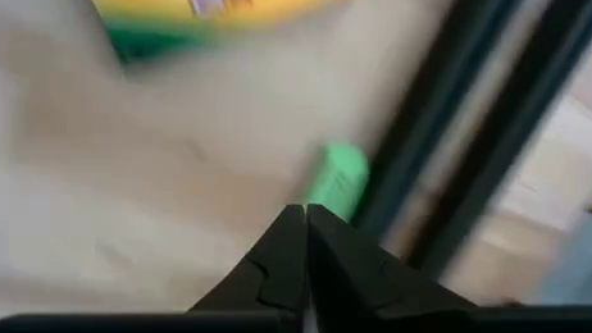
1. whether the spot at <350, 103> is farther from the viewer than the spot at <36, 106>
Yes
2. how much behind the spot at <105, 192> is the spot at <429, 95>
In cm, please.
Approximately 2.8 cm
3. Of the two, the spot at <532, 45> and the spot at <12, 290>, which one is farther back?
The spot at <532, 45>
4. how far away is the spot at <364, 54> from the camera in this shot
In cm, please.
Approximately 18.8 cm
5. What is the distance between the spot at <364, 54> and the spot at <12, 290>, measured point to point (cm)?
Approximately 18.3 cm
